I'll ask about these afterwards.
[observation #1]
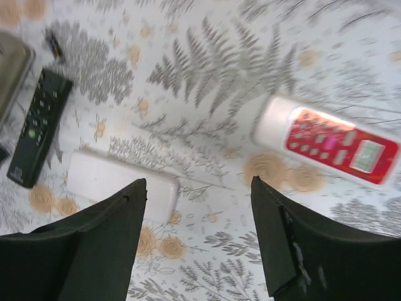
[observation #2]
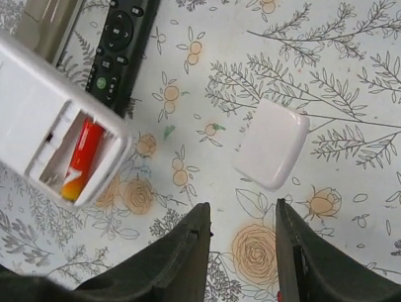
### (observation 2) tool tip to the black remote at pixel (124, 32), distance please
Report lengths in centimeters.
19.4

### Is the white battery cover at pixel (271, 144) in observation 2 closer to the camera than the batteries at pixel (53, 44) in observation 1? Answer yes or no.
Yes.

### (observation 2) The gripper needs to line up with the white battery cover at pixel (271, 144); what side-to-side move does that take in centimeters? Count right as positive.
+1.7

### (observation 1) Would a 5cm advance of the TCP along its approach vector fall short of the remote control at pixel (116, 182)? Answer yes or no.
Yes.

